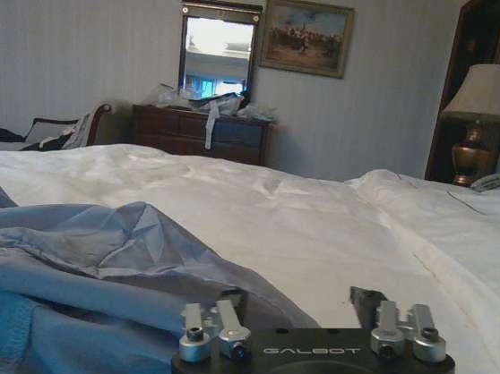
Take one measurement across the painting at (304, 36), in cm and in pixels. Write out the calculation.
True size ≈ 77.9 cm
Edge pixels: (266, 31), (348, 43)
Apparent size = √((348 − 266)² + (43 − 31)²) = 83 px
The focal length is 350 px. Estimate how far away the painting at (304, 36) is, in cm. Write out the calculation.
Distance from the camera = focal length × true size / apparent size = 350 × 77.9 / 83 = 328.5 cm
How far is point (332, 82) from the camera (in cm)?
334.4
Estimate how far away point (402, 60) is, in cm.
327.9
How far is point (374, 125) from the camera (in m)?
3.413
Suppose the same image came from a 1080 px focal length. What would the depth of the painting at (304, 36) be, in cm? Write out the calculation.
Distance from the camera = focal length × true size / apparent size = 1080 × 77.9 / 83 = 1013.6 cm
